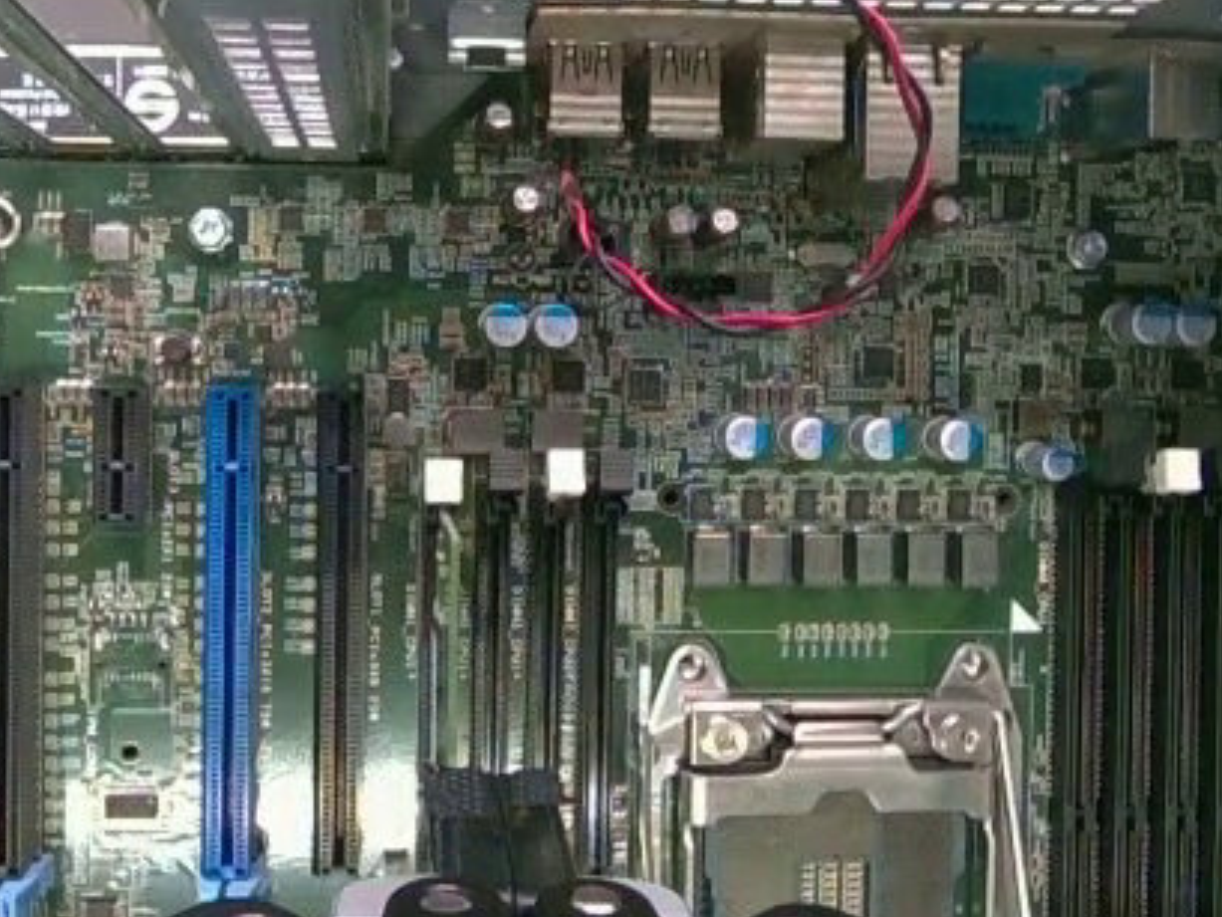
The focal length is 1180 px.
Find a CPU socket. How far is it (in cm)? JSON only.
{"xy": [847, 787], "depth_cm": 22.3}
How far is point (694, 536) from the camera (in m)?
0.224
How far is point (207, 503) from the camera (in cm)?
21.9
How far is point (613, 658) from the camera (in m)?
0.229
